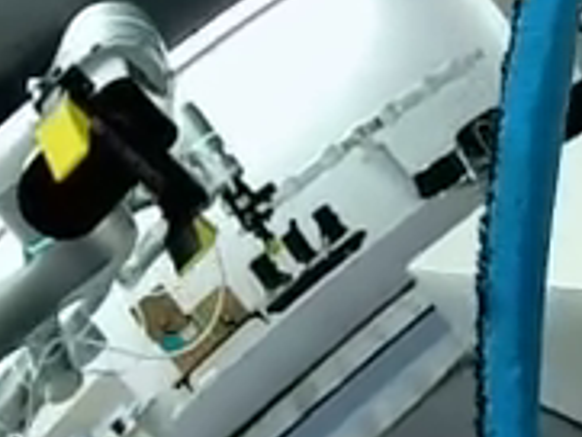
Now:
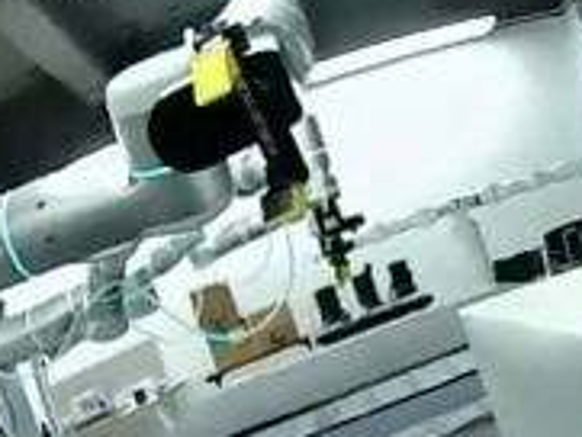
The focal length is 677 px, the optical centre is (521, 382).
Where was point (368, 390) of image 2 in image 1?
[336, 355]
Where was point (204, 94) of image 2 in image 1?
[60, 165]
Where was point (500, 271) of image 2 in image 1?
[422, 185]
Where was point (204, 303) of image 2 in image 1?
[146, 315]
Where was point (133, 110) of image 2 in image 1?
[1, 189]
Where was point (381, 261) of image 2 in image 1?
[303, 213]
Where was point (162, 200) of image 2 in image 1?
[65, 265]
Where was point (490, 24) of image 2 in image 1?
out of view
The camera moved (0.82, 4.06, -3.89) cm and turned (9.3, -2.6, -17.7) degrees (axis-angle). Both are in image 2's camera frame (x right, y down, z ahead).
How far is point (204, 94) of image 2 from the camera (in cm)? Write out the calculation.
In image 1: (60, 165)
Lens distortion: too large to triangulate
Depth by eye: about 31.3 cm
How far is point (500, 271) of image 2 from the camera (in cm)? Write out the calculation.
In image 1: (422, 185)
Lens distortion: too large to triangulate
Depth by eye: about 404.3 cm
